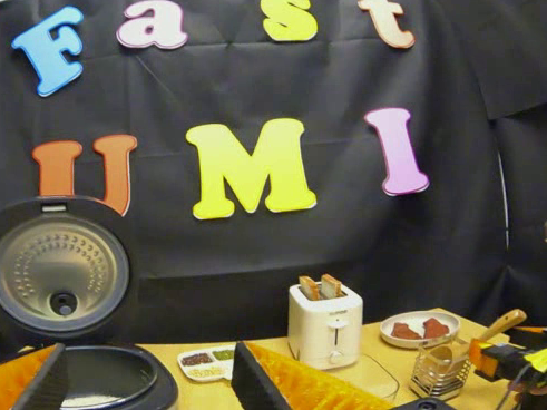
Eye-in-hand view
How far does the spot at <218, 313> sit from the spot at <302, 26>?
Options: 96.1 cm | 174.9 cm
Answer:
96.1 cm
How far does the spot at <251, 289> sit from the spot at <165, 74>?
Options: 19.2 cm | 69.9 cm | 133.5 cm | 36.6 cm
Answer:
69.9 cm
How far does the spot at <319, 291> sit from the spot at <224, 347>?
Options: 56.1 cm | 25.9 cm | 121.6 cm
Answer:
25.9 cm
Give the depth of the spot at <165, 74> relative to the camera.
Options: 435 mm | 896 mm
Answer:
896 mm
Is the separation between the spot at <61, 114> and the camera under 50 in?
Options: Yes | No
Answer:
Yes
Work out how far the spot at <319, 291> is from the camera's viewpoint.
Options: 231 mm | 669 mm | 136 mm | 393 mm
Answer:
669 mm
